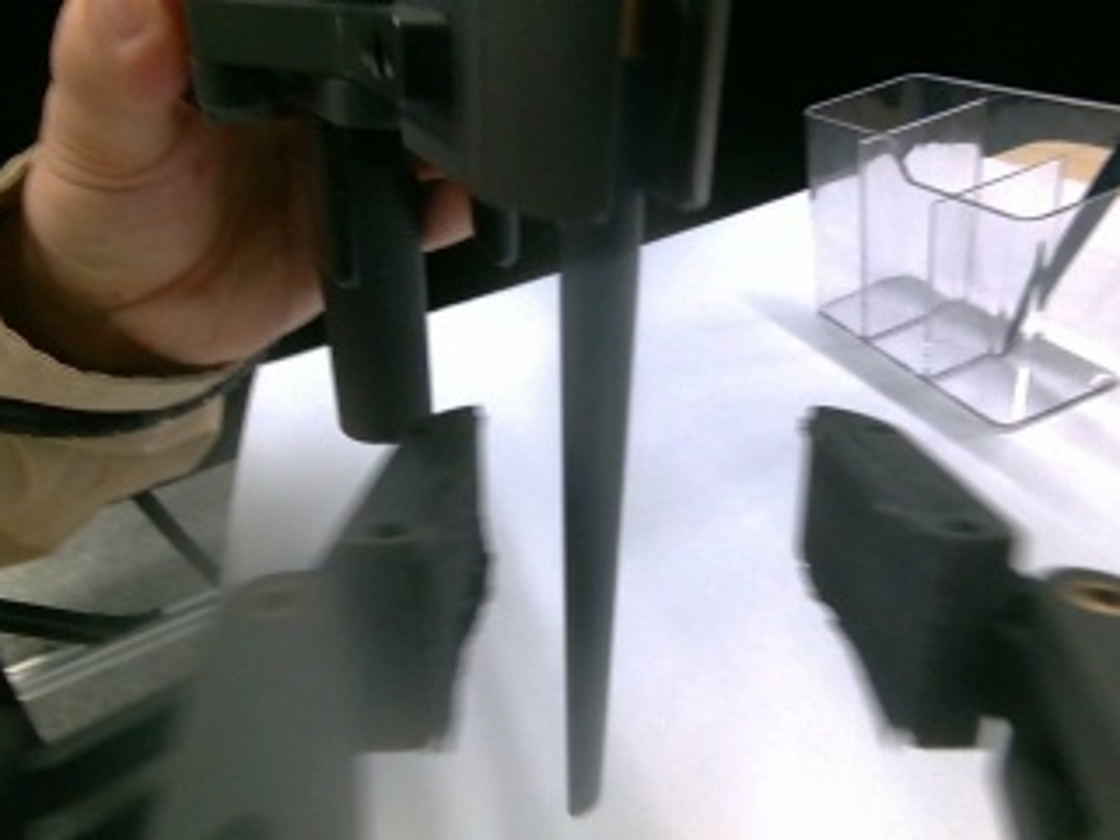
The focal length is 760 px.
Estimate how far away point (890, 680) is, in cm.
7.7
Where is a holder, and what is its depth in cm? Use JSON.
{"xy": [981, 253], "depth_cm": 26.2}
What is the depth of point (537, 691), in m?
0.240
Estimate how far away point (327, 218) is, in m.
0.155
